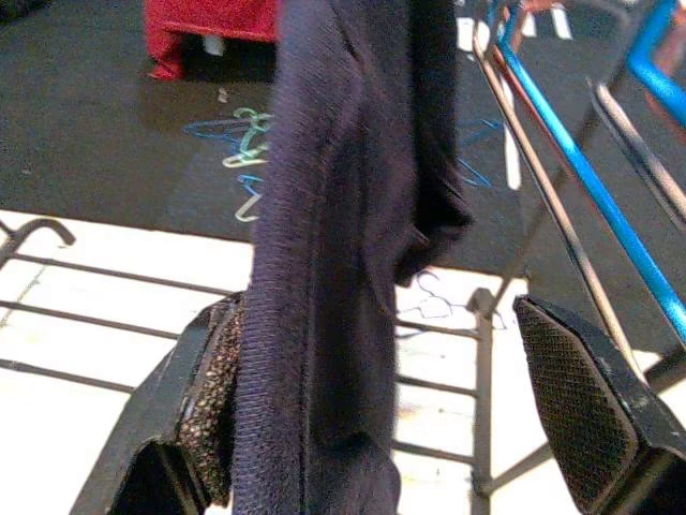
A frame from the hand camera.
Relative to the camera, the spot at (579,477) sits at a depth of 8.0cm.
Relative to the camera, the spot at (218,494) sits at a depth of 7.3cm.
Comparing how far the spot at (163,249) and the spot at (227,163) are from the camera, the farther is the spot at (227,163).
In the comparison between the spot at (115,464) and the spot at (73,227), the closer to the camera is the spot at (115,464).
